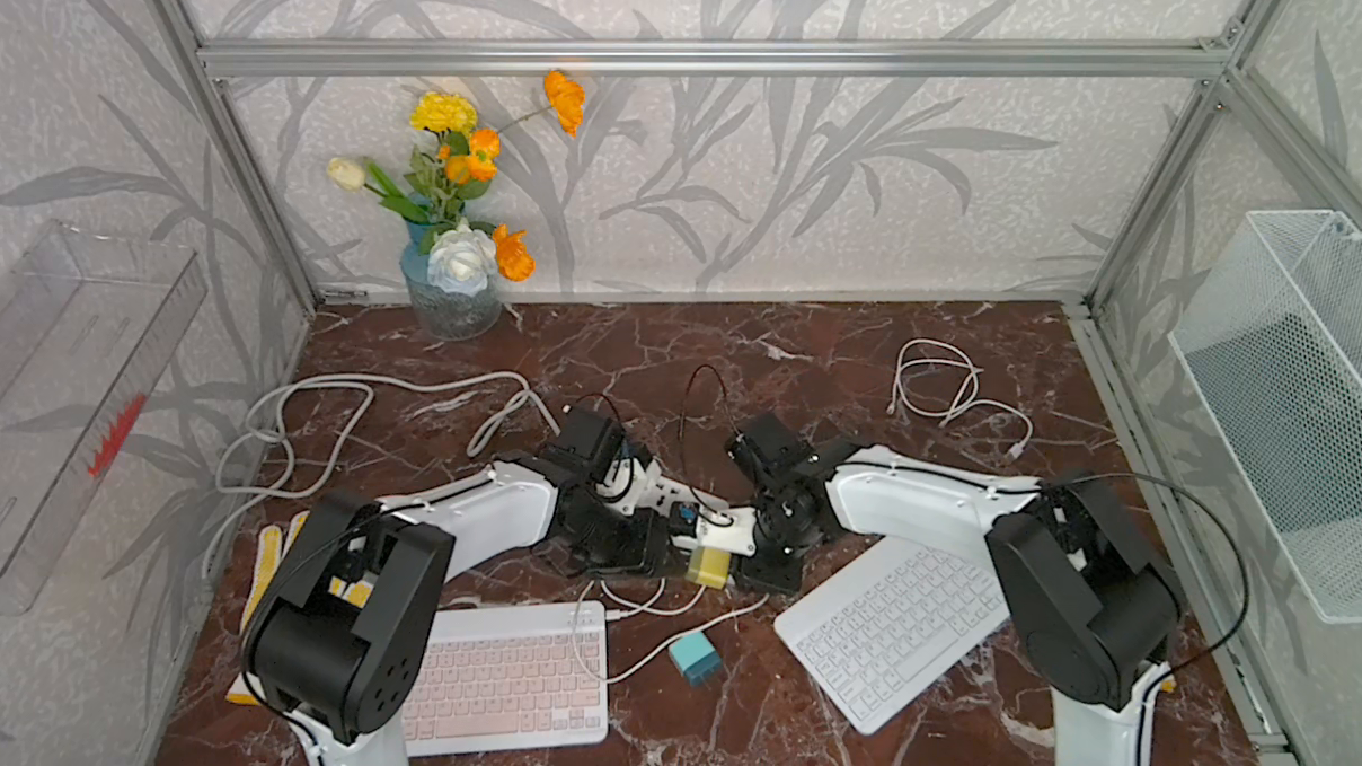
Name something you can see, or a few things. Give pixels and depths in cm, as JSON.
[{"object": "white white-keyboard charging cable", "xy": [931, 380], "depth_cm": 114.2}, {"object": "glass vase with flowers", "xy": [454, 264], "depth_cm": 89.9}, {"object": "grey power strip cable", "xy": [448, 371], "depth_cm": 114.9}]
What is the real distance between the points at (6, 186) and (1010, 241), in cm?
117.7
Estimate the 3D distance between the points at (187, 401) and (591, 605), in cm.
53.9
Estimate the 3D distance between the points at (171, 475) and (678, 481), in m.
0.585
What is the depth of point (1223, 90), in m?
0.969
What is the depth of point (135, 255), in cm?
88.4
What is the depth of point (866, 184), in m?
1.130
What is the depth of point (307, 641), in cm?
49.9
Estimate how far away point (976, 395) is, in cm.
109.3
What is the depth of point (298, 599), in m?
0.505
